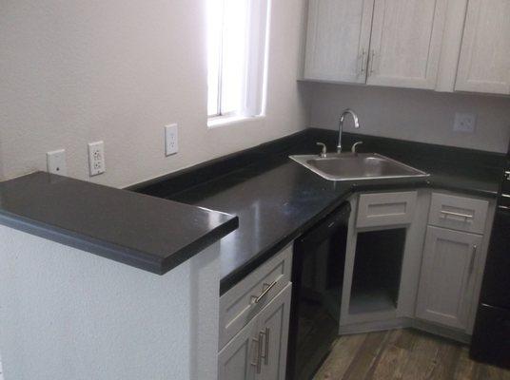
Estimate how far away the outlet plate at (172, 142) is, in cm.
180.7
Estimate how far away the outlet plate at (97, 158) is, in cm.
148.3
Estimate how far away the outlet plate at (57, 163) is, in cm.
135.6
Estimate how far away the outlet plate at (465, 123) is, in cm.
263.1
